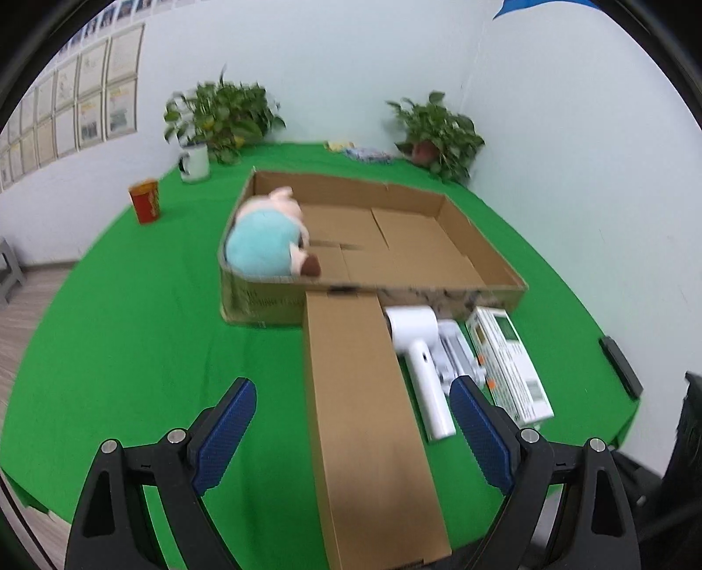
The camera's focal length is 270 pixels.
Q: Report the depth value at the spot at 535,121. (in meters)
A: 0.613
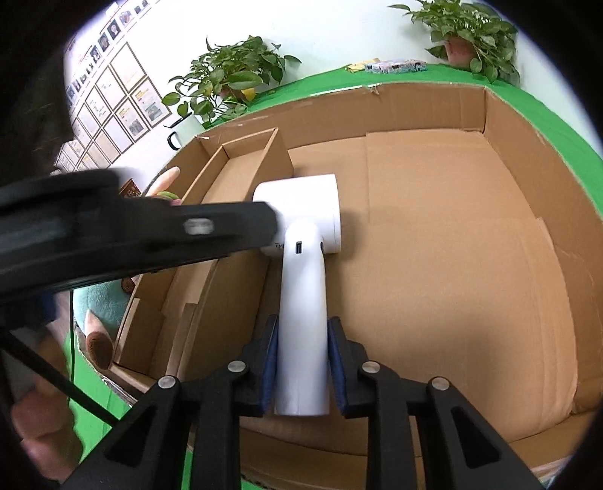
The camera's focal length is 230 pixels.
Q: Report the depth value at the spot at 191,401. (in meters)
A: 0.063
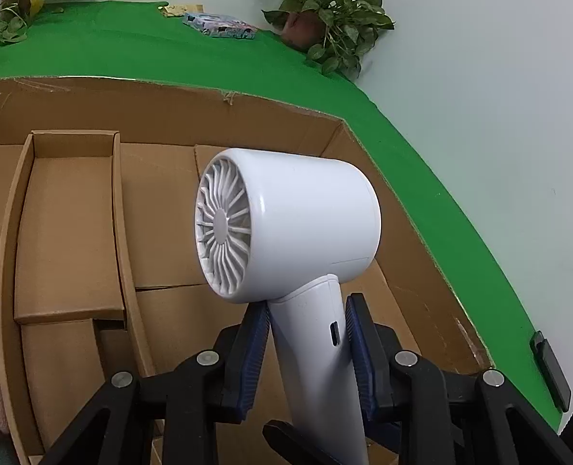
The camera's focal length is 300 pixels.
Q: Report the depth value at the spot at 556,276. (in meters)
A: 0.398
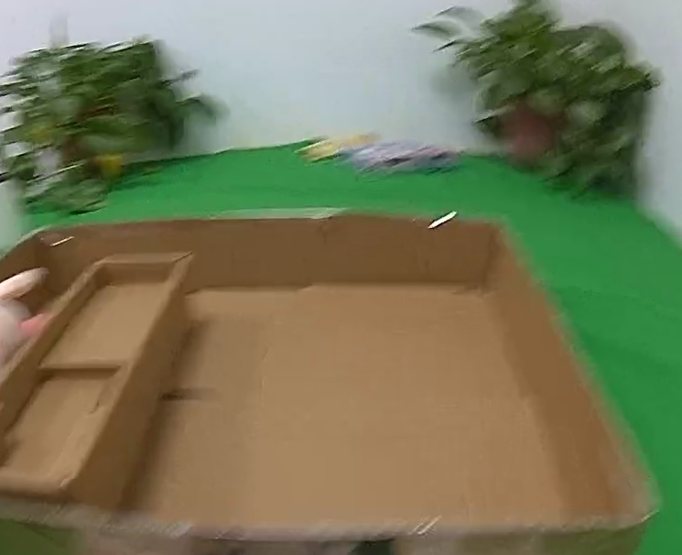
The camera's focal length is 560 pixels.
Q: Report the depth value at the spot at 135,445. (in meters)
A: 0.292
